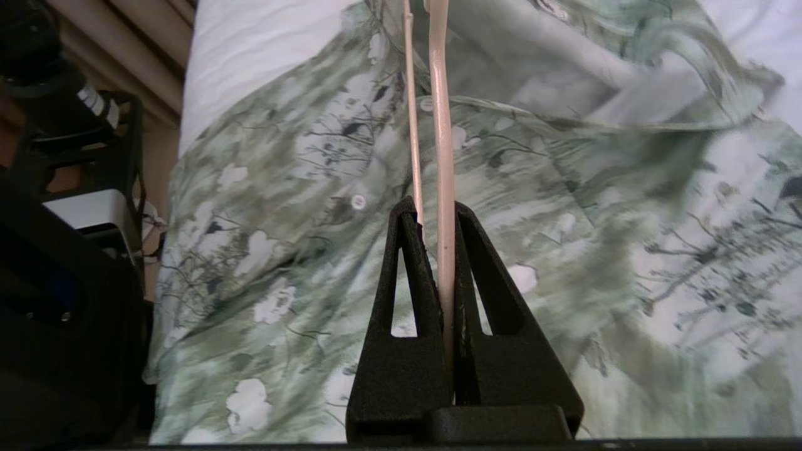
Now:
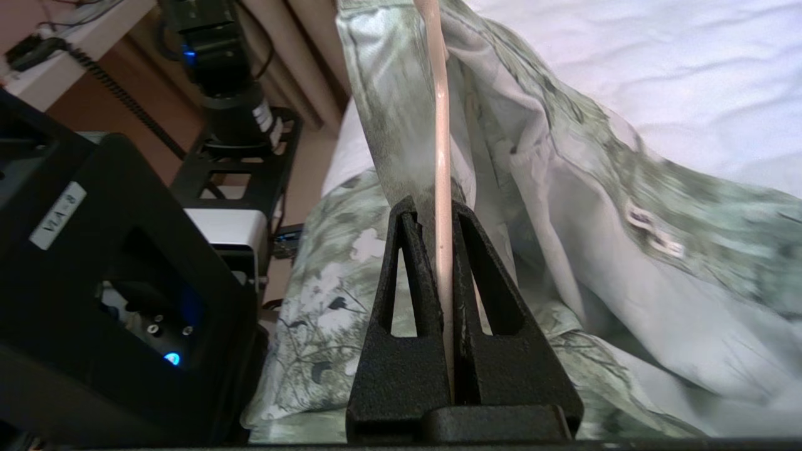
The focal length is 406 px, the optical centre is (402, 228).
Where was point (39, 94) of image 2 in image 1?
out of view
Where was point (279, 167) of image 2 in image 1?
[126, 148]
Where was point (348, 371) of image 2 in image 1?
[237, 275]
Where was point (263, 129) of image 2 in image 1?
[96, 112]
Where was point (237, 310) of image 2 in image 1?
[119, 278]
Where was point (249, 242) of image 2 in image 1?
[112, 219]
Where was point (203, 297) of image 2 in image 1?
[76, 266]
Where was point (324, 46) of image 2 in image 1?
[150, 36]
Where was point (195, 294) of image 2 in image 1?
[65, 263]
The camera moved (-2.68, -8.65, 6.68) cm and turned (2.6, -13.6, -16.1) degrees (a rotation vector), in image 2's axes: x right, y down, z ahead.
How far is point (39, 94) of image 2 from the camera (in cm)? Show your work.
In image 1: out of view, so can't triangulate
Estimated depth ~ 98.0 cm
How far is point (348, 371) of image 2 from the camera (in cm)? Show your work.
In image 1: (237, 275)
Lens distortion: small
With the camera's turn undone = (237, 275) rotated by (-2.6, 13.6, 16.1) degrees = (331, 258)
Disparity in y = 258 - 371 = -113 px
Pixels from centre = 258 - 228 = 30 px
Depth = (focal length * move down - pixels from centre * move ahead) / disparity = (406 * (-8.65) - 30 * 6.68) / (-113) = (-3511.9 - 200.4) / (-113) = -3712.3 / (-113) = 32.9 cm
